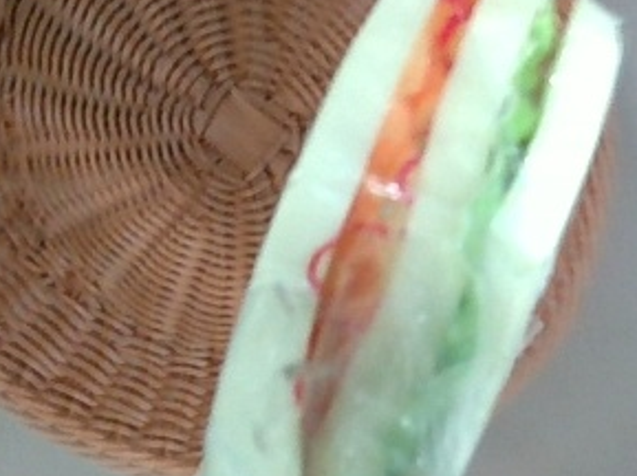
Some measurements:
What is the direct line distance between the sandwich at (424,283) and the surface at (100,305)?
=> ~305 millimetres
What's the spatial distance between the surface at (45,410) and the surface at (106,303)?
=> About 52 millimetres.
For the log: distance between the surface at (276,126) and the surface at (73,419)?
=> 147 millimetres or so.
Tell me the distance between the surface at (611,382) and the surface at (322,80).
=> ~187 millimetres
